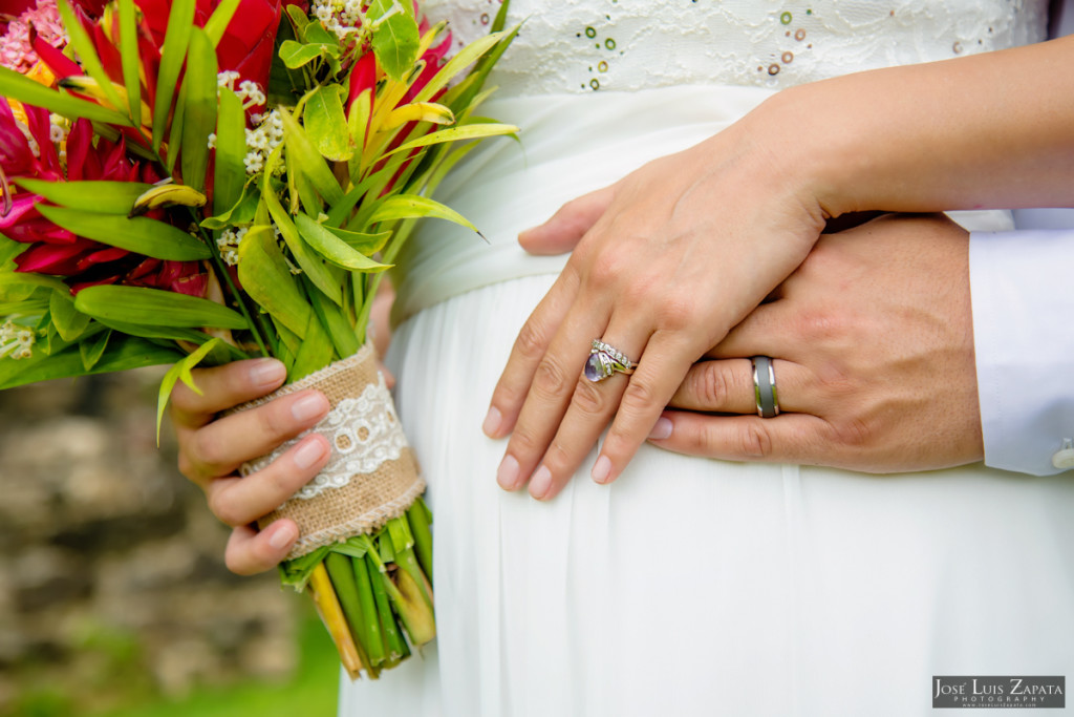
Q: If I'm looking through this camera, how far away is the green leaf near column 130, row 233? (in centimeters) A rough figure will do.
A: 36
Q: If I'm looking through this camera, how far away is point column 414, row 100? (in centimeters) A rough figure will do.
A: 41
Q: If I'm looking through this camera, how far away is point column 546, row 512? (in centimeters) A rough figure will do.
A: 42
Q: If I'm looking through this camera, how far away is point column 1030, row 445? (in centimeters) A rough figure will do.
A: 37
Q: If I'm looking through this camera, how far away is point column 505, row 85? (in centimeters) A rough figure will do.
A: 48
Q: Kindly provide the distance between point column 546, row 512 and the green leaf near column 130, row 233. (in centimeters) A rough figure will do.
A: 21
